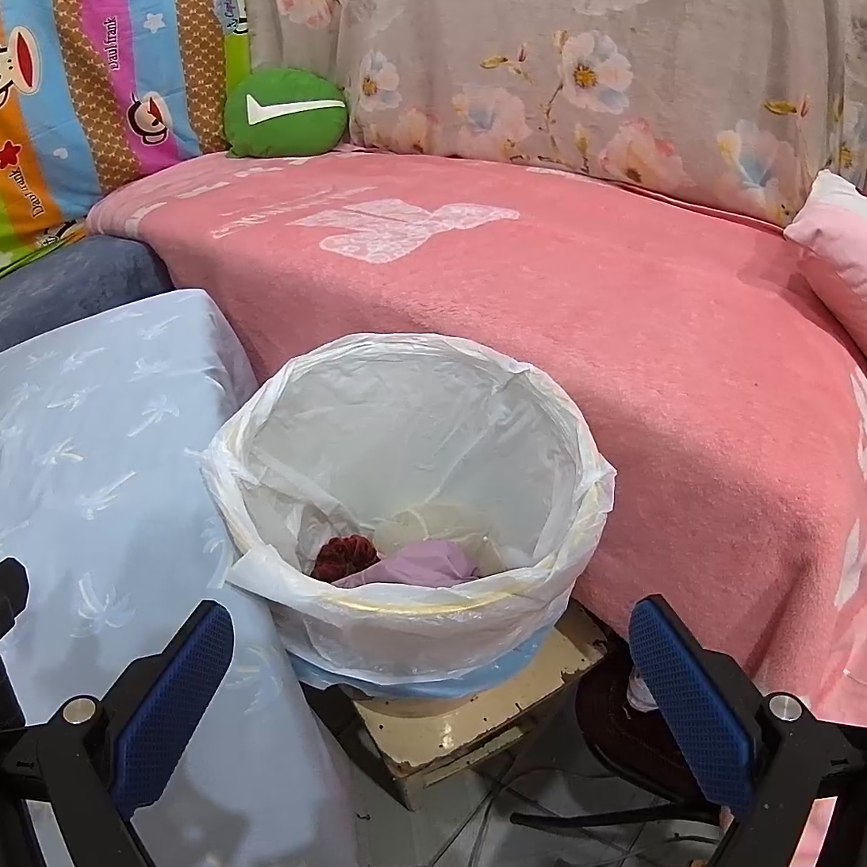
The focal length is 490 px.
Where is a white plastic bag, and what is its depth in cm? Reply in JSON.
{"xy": [413, 494], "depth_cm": 47.5}
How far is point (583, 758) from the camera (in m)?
0.801
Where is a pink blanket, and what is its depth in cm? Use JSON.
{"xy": [588, 335], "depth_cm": 36.1}
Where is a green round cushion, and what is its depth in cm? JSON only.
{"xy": [286, 123], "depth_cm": 101.8}
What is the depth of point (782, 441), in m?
0.280
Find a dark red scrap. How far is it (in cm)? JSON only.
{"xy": [346, 555], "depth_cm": 44.9}
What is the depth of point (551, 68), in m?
0.690
